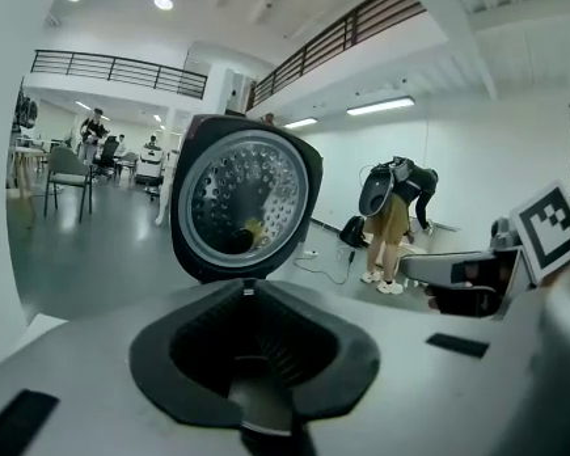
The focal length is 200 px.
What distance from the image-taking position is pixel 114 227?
1.73 metres

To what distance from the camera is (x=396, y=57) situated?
1517 millimetres

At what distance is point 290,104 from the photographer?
3.42 m

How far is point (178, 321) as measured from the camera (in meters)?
0.07

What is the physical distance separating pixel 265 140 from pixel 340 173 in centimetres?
382.2

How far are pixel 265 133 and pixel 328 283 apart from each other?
76.58 inches

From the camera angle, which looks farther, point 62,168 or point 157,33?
point 157,33

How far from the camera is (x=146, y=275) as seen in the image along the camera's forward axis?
4.422 feet

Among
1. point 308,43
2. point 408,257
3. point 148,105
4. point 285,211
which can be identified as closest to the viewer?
point 408,257

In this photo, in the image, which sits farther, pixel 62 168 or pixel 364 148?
pixel 364 148

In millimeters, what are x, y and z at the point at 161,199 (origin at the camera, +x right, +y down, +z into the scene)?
(-1549, -312, 2171)

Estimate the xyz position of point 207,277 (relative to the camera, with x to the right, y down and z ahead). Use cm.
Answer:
(-12.0, 8.2, 30.2)

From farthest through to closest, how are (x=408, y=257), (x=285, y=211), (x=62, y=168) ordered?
1. (x=62, y=168)
2. (x=285, y=211)
3. (x=408, y=257)

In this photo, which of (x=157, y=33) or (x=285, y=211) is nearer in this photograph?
(x=285, y=211)

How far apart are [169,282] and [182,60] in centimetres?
570.1

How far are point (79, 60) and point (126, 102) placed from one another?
6.225 ft

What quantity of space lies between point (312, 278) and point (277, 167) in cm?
186.7

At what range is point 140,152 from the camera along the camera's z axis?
143.75 inches

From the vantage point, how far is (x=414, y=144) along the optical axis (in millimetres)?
2640

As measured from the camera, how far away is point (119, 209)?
2.20 metres

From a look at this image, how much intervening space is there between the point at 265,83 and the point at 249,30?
1.78 metres

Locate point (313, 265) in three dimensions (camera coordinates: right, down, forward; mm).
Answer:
(337, 436, 2371)

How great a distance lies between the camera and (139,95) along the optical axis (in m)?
3.46
